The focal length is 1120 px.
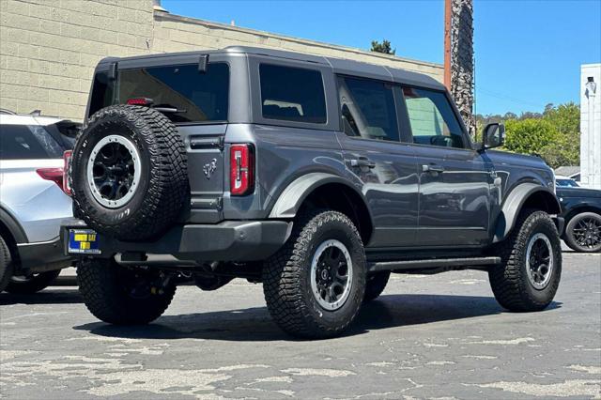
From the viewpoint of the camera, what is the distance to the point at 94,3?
21.7m

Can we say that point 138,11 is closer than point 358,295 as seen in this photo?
No

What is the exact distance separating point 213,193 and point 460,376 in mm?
2270

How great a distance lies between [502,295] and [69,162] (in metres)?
4.25

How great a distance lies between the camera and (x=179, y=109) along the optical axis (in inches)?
323

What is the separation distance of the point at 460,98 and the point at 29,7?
26.6 ft

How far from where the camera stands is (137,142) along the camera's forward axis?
7738 mm

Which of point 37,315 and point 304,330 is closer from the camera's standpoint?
point 304,330

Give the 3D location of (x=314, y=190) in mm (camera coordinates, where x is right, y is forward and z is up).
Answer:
(99, 8141, 72)

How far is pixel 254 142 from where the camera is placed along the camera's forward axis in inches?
305

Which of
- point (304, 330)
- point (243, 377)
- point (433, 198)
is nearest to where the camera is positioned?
point (243, 377)

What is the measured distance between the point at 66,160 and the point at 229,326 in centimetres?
188

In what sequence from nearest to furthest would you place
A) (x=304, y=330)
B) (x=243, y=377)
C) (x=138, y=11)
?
(x=243, y=377), (x=304, y=330), (x=138, y=11)

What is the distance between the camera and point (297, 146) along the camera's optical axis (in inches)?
319

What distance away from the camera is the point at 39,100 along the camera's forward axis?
20719 mm

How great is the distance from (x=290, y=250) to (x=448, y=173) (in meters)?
2.24

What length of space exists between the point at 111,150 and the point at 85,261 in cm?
126

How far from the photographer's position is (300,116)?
8375 millimetres

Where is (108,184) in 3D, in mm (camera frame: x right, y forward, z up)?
(-1366, 7984, 110)

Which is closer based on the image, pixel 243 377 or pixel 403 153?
pixel 243 377

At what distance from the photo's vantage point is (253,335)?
852 cm

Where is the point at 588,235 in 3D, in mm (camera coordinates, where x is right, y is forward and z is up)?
(5237, 20422, -641)

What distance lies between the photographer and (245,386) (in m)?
6.18
